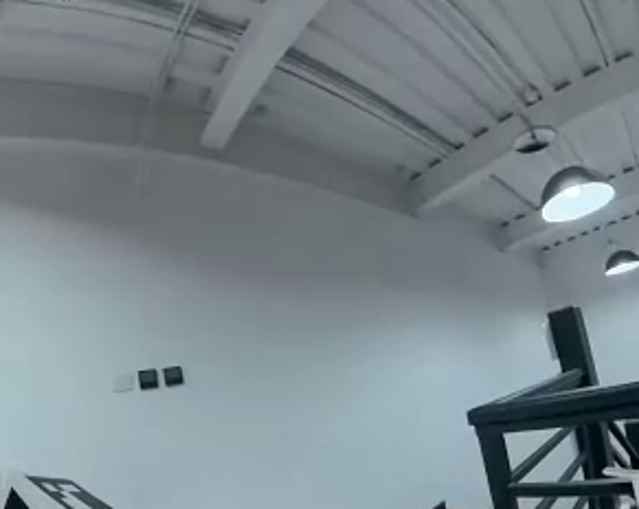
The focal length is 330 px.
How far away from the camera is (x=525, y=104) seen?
233.6cm

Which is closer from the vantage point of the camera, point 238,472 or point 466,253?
point 238,472

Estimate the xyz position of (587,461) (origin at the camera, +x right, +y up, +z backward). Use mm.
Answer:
(1177, -894, -952)

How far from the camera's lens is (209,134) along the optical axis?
6.977 feet

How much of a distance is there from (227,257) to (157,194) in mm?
526

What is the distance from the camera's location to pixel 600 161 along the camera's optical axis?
2.869m

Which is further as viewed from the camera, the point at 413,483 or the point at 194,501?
the point at 413,483

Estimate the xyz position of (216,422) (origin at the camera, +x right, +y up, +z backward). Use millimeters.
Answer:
(-560, -788, -1576)

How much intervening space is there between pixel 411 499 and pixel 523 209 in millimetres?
3746

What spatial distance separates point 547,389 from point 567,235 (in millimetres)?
4922

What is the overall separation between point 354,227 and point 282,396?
1.390 meters

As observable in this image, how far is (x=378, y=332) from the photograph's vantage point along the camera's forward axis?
7.702 feet

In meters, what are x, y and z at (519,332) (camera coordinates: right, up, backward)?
(2.421, -0.861, -3.508)

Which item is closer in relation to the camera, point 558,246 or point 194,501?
point 194,501

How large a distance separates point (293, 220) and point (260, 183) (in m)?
0.321

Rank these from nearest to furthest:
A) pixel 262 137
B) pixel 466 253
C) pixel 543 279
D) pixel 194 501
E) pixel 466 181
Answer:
pixel 194 501 < pixel 262 137 < pixel 466 181 < pixel 466 253 < pixel 543 279

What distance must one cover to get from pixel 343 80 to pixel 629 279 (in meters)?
4.945

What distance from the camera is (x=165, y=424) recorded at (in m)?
1.472

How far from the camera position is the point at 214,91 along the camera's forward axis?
2147mm

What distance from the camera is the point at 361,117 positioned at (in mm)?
2532

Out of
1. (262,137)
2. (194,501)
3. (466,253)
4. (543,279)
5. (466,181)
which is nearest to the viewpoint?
(194,501)

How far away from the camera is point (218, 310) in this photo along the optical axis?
185.4 centimetres

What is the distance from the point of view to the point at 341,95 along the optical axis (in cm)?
230.8
